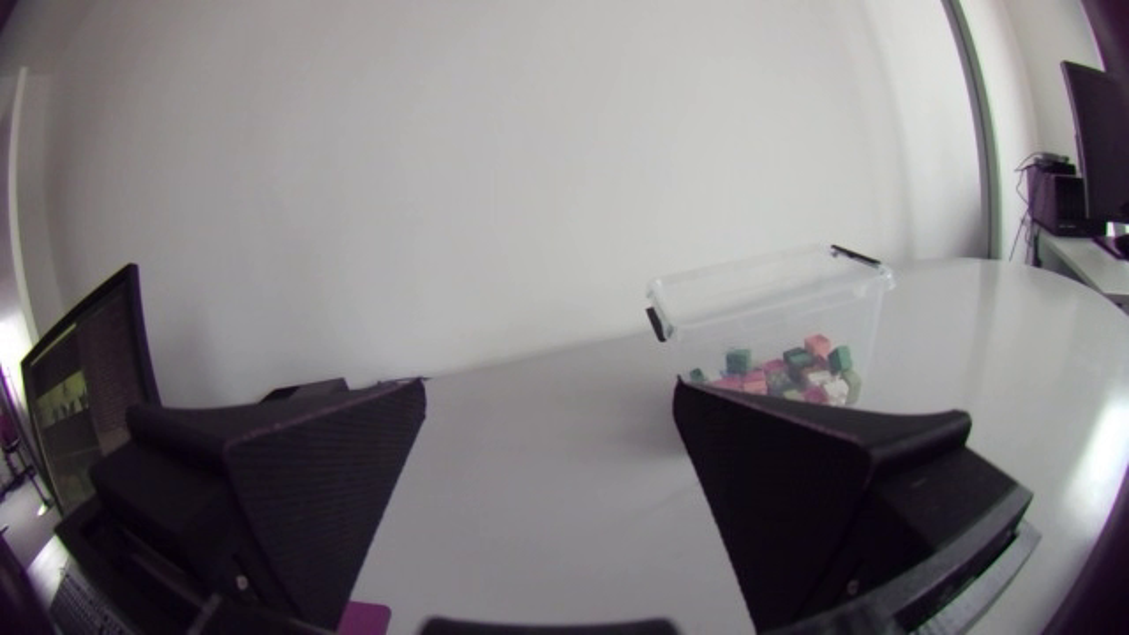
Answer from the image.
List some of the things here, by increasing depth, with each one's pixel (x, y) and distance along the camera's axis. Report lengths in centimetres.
clear plastic storage box: [800, 323]; 34.6 cm
colored cube block: [817, 344]; 35.8 cm
colored cube block: [796, 358]; 36.7 cm
colored cube block: [840, 360]; 36.7 cm
colored cube block: [738, 362]; 36.9 cm
colored cube block: [755, 381]; 37.9 cm
colored cube block: [778, 383]; 38.0 cm
colored cube block: [837, 390]; 38.5 cm

